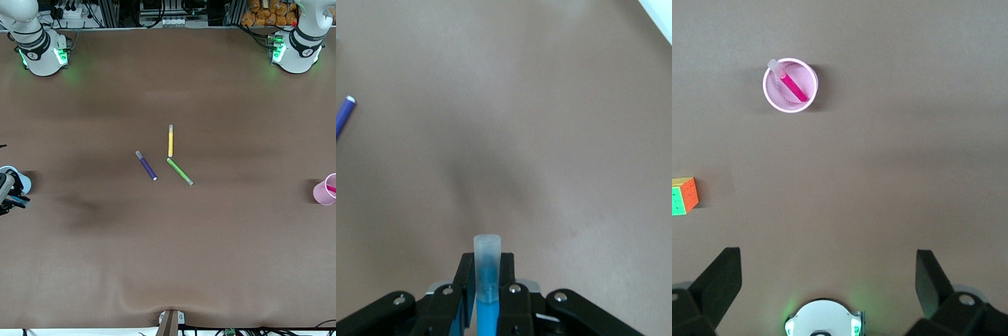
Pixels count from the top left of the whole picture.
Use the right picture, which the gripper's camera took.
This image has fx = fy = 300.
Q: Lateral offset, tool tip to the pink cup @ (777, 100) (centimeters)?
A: Roughly 12 cm left for the pink cup @ (777, 100).
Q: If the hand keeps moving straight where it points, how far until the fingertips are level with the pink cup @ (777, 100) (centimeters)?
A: 39 cm in the pointing direction.
